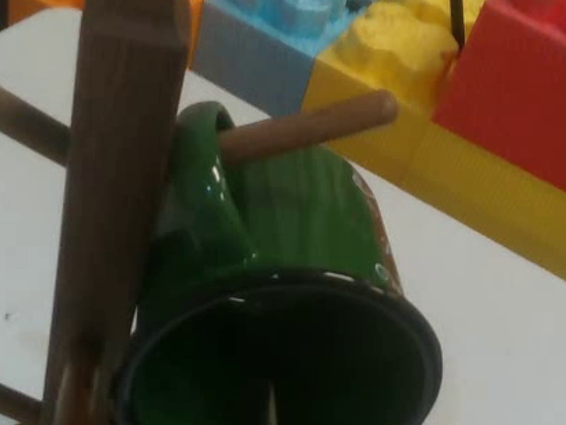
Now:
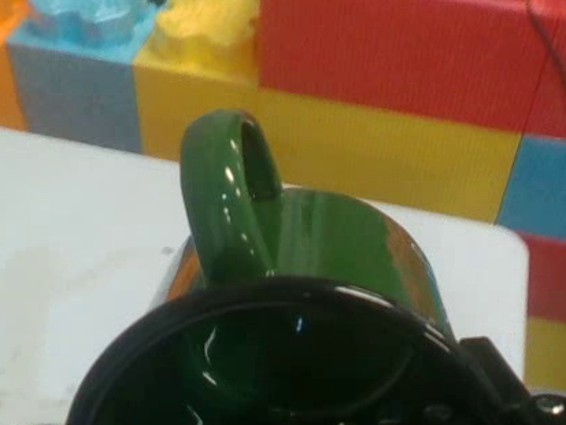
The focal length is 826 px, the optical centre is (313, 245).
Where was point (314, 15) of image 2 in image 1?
[517, 68]
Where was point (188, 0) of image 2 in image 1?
[387, 16]
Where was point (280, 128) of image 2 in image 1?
[435, 165]
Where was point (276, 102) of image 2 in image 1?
[441, 138]
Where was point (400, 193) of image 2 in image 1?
hidden
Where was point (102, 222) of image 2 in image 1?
hidden
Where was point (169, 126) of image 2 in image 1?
hidden
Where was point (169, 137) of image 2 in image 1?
hidden
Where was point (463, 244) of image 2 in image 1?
out of view
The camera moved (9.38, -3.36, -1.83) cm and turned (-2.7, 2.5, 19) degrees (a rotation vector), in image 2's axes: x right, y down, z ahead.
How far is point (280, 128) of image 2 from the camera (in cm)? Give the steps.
In image 1: (435, 165)
Lens distortion: small
Corrected for the turn = (435, 165) rotated by (2.7, -2.5, -19) degrees = (361, 97)
Parallax in x = 361 − 280 = 81 px
Pixels from centre = 361 − 313 = 48 px
Depth = (focal length × move right − pixels from centre × move ahead) / parallax = (826 × 9.38 − 48 × (-1.83)) / 81 = (7747.88 − (-87.84)) / 81 = 7835.72 / 81 = 96.7 cm
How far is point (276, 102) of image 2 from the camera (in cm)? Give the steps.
In image 1: (441, 138)
Lens distortion: small
Corrected for the turn = (441, 138) rotated by (2.7, -2.5, -19) degrees = (358, 69)
Parallax in x = 358 − 276 = 82 px
Pixels from centre = 358 − 313 = 45 px
Depth = (focal length × move right − pixels from centre × move ahead) / parallax = (826 × 9.38 − 45 × (-1.83)) / 82 = (7747.88 − (-82.35)) / 82 = 7830.23 / 82 = 95.5 cm
